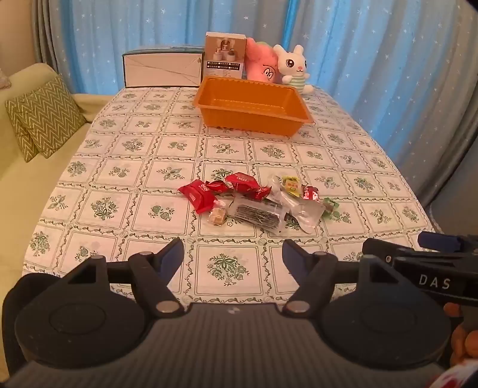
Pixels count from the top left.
Query: If a robot told to pick up whichever of the red packet at (200, 195) or the white bunny plush at (291, 65) is on the left grabbed the wrong one, which did it grab?
Result: the white bunny plush
Query: If someone said the white bunny plush at (291, 65) is farther from the camera than the red packet at (200, 195), would they be right or wrong?
Result: right
Query: If an editor dragged the two together until they overlapped, respecting occlusion by depth, which of the red packet at (200, 195) or the pink plush at (261, 59) would stay fully visible?
Result: the red packet
Query: In a horizontally flipped copy of this photo, is the white bunny plush at (291, 65) to the left or right of the red packet at (200, 195)?
Result: left
